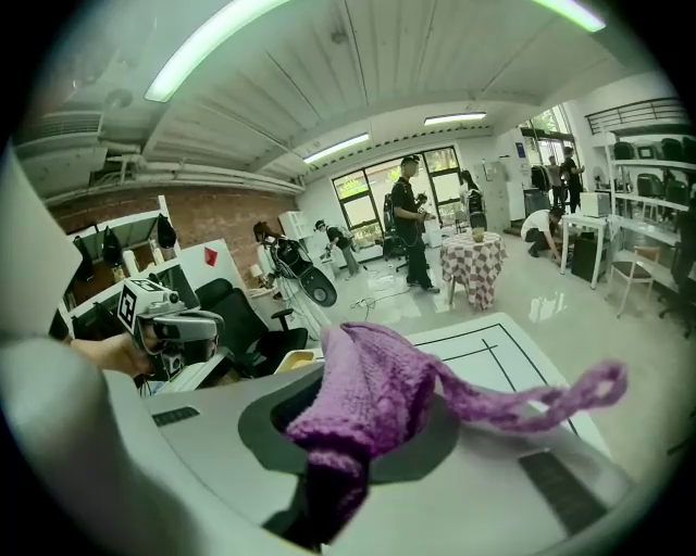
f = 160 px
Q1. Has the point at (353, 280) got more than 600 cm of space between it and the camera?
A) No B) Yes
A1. A) No

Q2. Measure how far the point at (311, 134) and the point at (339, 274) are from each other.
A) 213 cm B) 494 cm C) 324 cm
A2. C) 324 cm

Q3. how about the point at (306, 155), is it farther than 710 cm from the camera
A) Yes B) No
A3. B) No

